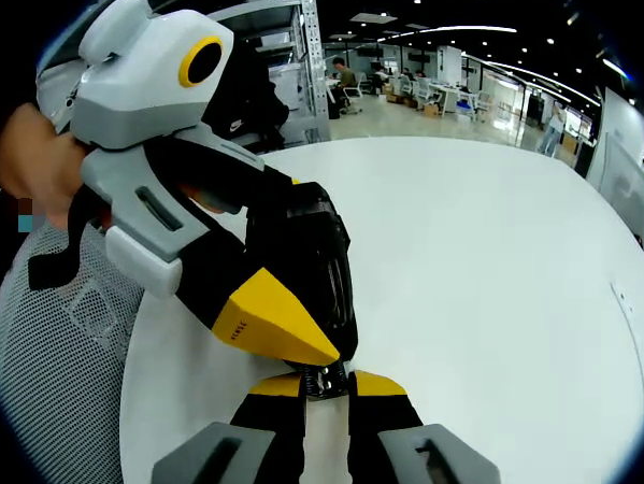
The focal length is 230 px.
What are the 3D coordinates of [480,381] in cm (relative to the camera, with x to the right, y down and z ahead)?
(9.9, 8.5, 9.7)

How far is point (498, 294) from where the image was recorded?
0.141 metres

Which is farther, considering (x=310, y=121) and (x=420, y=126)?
(x=420, y=126)

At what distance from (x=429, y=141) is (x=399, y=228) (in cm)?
31.9

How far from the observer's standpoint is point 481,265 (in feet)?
0.548

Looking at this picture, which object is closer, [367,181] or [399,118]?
[367,181]

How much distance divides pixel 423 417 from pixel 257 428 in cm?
9.8

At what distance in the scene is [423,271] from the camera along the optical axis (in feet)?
0.564

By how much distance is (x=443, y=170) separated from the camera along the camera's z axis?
1.005 feet

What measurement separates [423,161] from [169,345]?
1.354ft

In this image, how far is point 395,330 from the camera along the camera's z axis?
0.138 meters

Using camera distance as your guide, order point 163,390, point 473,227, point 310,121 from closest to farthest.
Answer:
point 163,390
point 473,227
point 310,121

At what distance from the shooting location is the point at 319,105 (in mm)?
1056

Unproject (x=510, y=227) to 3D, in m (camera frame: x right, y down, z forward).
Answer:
(0.218, -0.022, 0.198)

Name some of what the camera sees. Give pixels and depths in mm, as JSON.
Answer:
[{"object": "metal blade hook", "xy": [324, 381], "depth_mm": 103}]

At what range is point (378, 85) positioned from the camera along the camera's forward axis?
4130 mm

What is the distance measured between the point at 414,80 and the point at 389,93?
0.654 metres

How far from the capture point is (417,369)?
115mm
